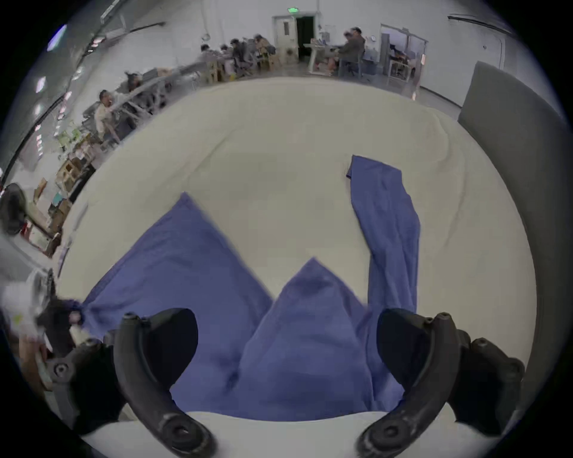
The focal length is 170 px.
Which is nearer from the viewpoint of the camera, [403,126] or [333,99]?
[403,126]

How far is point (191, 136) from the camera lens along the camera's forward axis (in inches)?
15.81

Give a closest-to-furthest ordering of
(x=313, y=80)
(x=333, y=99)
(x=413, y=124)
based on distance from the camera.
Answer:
(x=413, y=124)
(x=333, y=99)
(x=313, y=80)

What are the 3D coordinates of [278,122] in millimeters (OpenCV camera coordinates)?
(-21, -280, 388)

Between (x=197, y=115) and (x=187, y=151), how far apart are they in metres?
0.296

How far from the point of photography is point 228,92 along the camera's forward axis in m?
0.654

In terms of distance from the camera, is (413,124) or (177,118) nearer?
(413,124)

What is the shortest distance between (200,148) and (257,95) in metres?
0.417

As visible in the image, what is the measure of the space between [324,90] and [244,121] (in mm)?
433

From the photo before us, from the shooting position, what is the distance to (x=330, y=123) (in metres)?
0.375

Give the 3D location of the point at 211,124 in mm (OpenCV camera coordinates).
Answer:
(-233, -327, 429)

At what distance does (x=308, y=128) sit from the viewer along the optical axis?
1.186 feet

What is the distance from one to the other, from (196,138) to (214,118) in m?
0.135

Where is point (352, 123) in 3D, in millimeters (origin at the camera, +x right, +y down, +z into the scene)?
(176, -284, 376)

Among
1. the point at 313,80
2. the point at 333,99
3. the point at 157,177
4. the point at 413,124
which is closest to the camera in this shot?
the point at 157,177

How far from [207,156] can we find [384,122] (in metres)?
0.495

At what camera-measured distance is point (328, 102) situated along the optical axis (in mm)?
468

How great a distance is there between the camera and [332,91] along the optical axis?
0.552m

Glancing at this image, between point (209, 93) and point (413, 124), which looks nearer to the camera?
point (413, 124)

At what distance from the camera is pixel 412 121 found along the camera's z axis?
1.344 feet

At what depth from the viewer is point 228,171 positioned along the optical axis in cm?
31.2

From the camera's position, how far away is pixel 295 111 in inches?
16.72

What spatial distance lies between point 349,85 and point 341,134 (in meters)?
0.637
